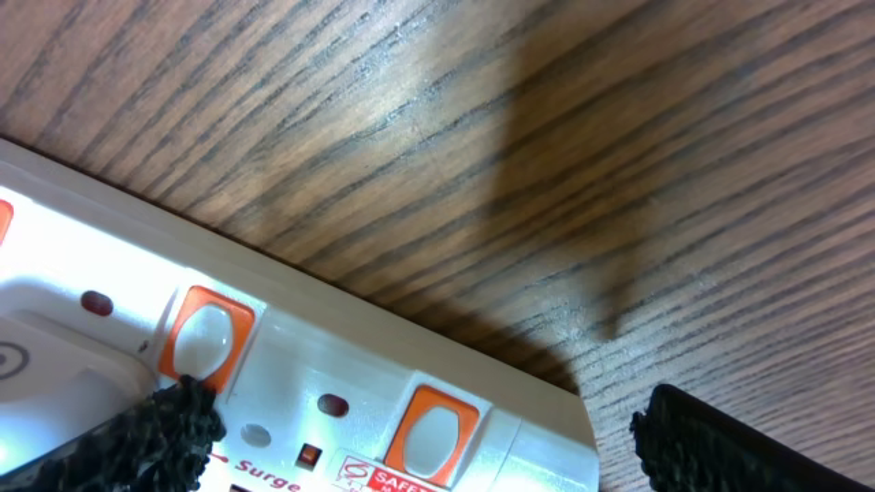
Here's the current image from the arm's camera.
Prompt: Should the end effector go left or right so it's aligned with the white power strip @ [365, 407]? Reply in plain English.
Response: Compared with the jaws, the white power strip @ [365, 407] is off to the left.

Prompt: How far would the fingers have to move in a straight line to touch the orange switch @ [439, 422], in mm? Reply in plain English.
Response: The distance separating the orange switch @ [439, 422] from the fingertips is 6 mm.

